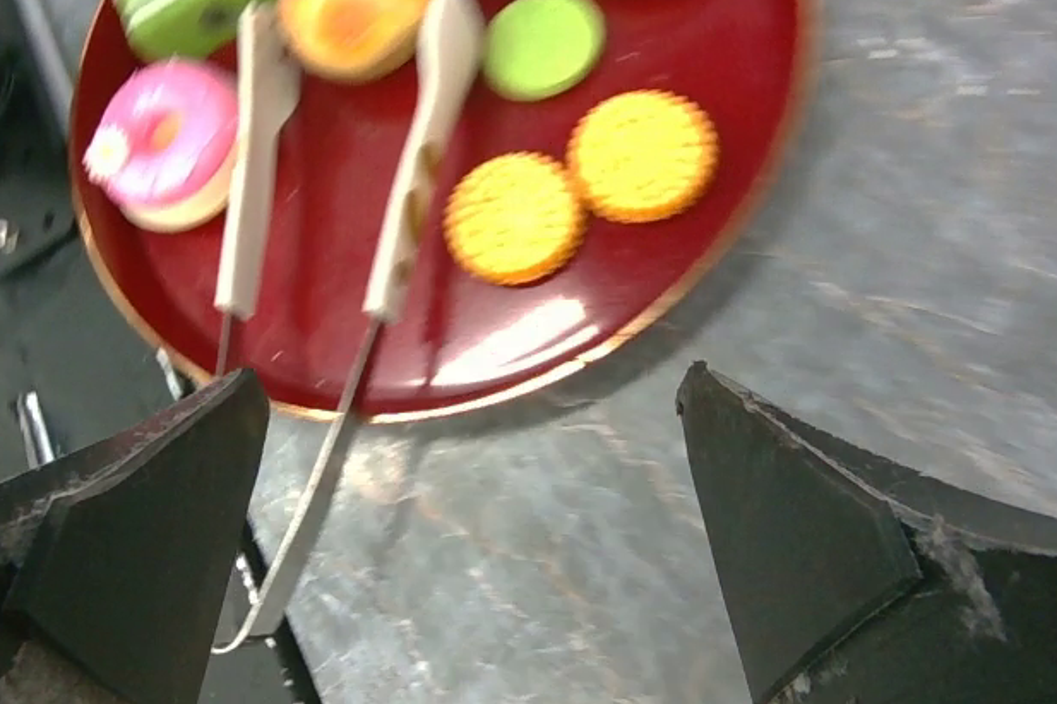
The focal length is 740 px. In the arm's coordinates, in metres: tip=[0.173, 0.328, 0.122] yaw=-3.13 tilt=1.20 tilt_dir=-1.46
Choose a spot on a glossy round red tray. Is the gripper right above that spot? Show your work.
Glossy round red tray: at (735, 43)
Spot straight below the gripper: (554, 446)
Error right in the picture ≈ 0.073 m
Error up in the picture ≈ 0.143 m
Picture right, in the arm's axes = (cos(yaw), sin(yaw)) = (cos(-3.13), sin(-3.13)) = (-1.000, -0.012)
Picture up, in the arm's axes = (-sin(yaw), cos(yaw)) = (0.012, -1.000)
Move = error right × picture right + error up × picture up = 0.073 × (-1.000, -0.012) + 0.143 × (0.012, -1.000) = (-0.071, -0.144) m
Target = tip + move = (0.173, 0.328) + (-0.071, -0.144) = (0.102, 0.184) m
Length of the move = √((-0.071)² + (-0.144)²) = 0.161 m
Lined up (within 0.02 m)? 0.161 ≥ 0.02, so no
